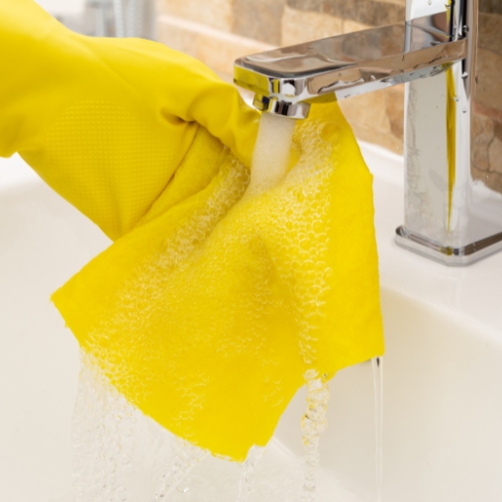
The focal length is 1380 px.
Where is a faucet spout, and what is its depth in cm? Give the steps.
Pixel: (347, 64)
Opposite edges: (238, 84), (465, 41)
Apparent span = sqrt((465 - 238)**2 + (84 - 41)**2) = 231 px
Physical span ~ 9.9 cm
Depth = focal length * physical span / apparent span = 1380 * 9.9 / 231 = 59.1 cm
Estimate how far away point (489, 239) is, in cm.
70.5
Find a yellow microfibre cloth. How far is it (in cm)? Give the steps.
Pixel: (237, 292)
Opposite edges: (127, 396), (367, 170)
Apparent span = sqrt((367 - 127)**2 + (396 - 170)**2) = 330 px
Physical span ~ 14.5 cm
Depth = focal length * physical span / apparent span = 1380 * 14.5 / 330 = 60.6 cm
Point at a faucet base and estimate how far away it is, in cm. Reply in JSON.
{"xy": [453, 252], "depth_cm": 69.5}
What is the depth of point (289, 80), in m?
0.564
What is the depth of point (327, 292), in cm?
57.6
